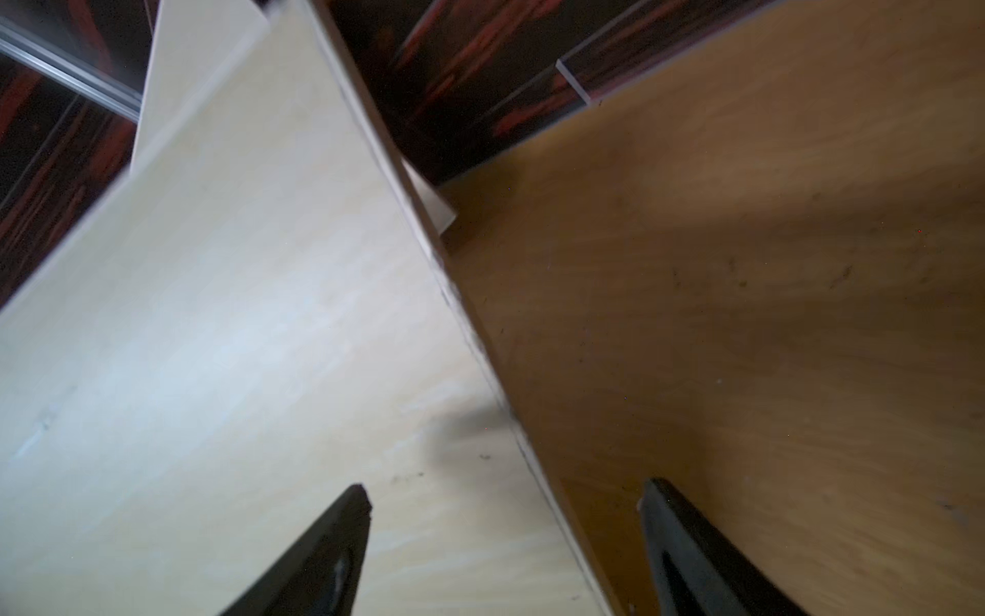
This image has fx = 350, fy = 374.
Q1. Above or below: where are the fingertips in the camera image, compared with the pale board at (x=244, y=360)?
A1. The fingertips appear below the pale board at (x=244, y=360) in the camera image.

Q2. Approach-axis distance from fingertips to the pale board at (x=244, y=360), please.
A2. Roughly 3.9 cm ahead of the tips.

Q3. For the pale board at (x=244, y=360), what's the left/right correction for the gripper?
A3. 9.4 cm to the left to line up with the pale board at (x=244, y=360).

